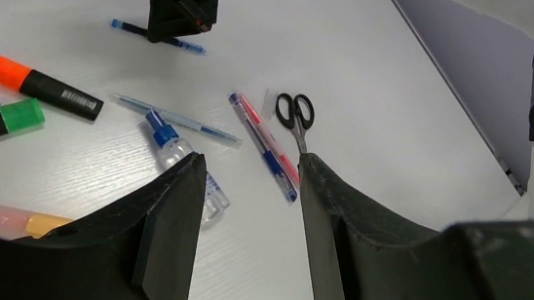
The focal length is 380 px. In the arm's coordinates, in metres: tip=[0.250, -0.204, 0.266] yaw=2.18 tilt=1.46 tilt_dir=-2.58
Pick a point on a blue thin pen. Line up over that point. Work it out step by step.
Blue thin pen: at (281, 177)
Spot straight below the gripper: (135, 269)
Offset right in the picture: about 0.150 m
Offset up in the picture: about 0.117 m
Picture right, in the arm's axes = (cos(yaw), sin(yaw)) = (cos(2.18), sin(2.18)) = (-0.572, 0.820)
Picture up, in the arm's axes = (-sin(yaw), cos(yaw)) = (-0.820, -0.572)
Move = offset right * picture right + offset up * picture up = 0.150 * (-0.572, 0.820) + 0.117 * (-0.820, -0.572) = (-0.182, 0.056) m
Target = tip + move = (0.250, -0.204) + (-0.182, 0.056) = (0.068, -0.148) m
Distance to move = sqrt((-0.182)^2 + 0.056^2) = 0.190 m
Lined up already (within 0.02 m)? 0.190 >= 0.02, so no
